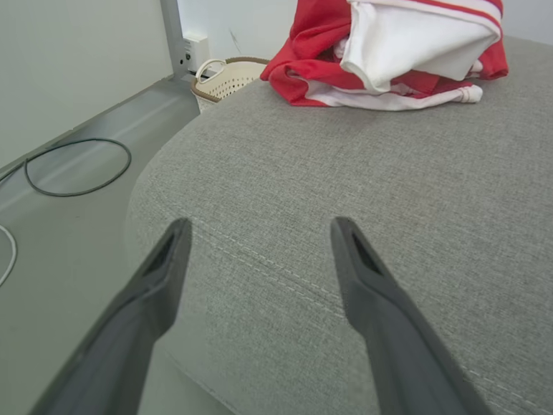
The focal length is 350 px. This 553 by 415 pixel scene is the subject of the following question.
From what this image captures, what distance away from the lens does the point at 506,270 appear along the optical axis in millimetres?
183

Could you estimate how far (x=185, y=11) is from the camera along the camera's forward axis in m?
0.852

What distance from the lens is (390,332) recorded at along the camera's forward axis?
0.237 ft

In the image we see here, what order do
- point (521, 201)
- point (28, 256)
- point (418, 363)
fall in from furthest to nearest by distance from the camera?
point (28, 256) > point (521, 201) > point (418, 363)

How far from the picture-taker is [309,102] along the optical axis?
28.7cm

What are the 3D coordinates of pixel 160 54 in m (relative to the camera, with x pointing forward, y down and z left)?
(0.781, -0.354, 0.270)

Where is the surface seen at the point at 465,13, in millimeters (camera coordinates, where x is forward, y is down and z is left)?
(227, -127, -123)

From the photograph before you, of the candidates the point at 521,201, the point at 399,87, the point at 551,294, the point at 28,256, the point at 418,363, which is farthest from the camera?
the point at 28,256

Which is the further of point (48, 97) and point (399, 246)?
point (48, 97)

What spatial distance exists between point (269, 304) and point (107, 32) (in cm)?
66.2

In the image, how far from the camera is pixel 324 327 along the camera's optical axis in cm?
18.0

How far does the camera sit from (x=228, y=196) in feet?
0.762

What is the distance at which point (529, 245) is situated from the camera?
0.623ft

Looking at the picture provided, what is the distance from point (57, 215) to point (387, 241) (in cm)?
59.1

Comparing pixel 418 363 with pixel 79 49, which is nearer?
pixel 418 363

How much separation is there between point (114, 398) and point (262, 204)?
0.170 m

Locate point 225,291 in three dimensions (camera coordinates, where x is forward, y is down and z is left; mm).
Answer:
(205, 49, 31)

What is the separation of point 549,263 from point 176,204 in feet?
0.708

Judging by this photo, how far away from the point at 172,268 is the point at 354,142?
19.7 cm

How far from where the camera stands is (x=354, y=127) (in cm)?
26.5

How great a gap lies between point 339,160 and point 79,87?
594 mm

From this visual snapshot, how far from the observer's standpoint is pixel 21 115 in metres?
0.541

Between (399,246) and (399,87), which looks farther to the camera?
(399,87)
